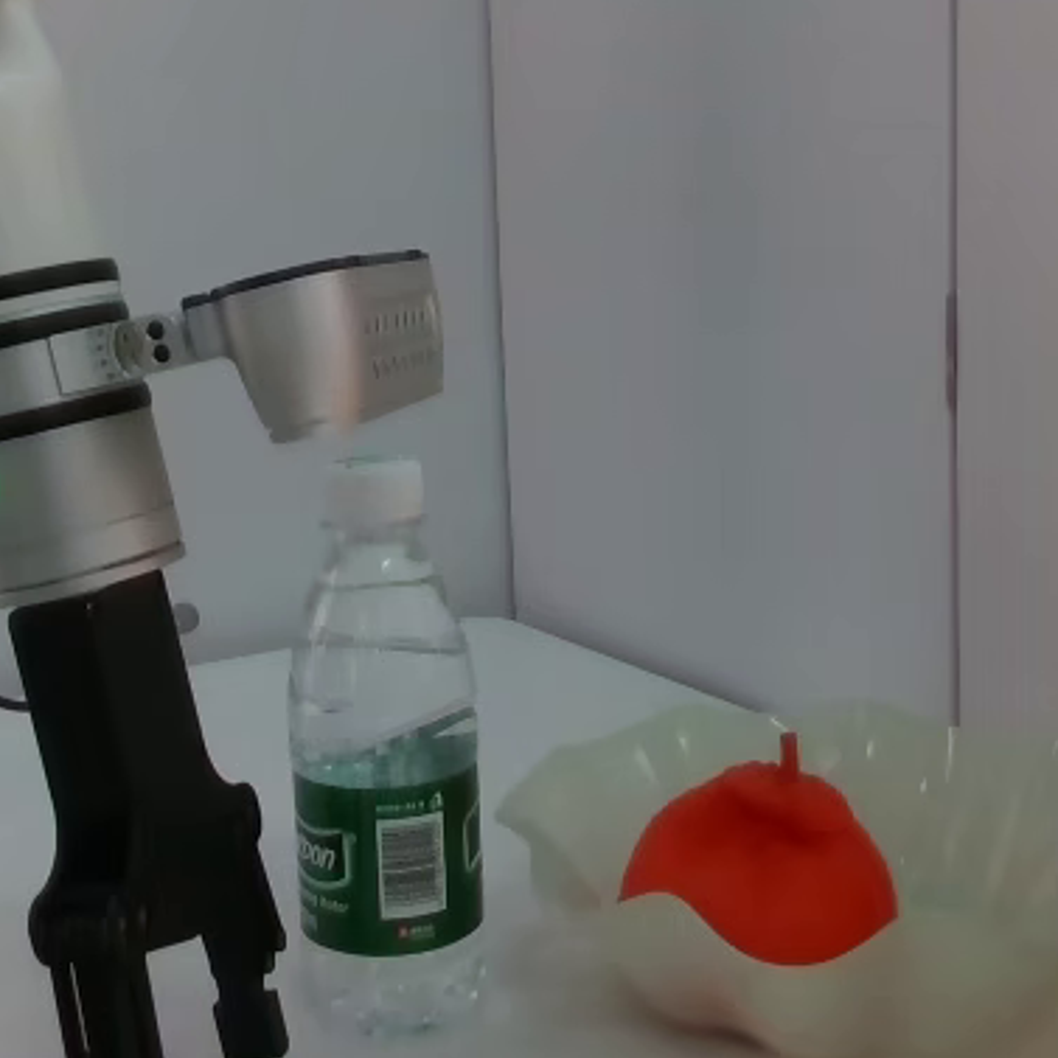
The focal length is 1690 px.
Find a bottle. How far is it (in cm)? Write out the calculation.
Position in the image: (380, 674)
Edges: (371, 460), (396, 1032)
Span in the image = sqrt((396 - 371)^2 + (1032 - 460)^2) = 573 px
Actual span ≈ 18.0 cm
Depth = focal length * actual span / span in the image = 1690 * 18.0 / 573 = 53.1 cm
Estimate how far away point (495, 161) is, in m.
1.065
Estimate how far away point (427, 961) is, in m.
0.534
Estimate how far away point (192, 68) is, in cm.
97.5
